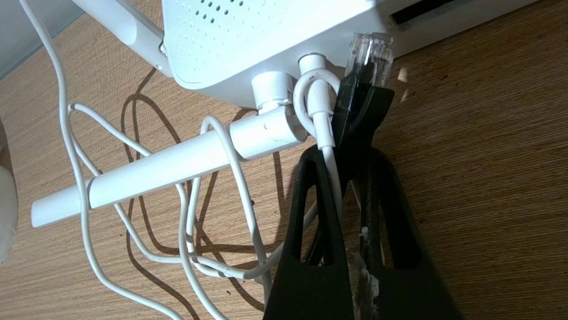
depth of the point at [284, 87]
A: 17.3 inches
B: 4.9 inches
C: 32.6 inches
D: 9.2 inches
B
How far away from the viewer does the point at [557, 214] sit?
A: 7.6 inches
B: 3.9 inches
B
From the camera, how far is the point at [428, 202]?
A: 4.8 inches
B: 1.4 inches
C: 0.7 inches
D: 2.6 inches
A
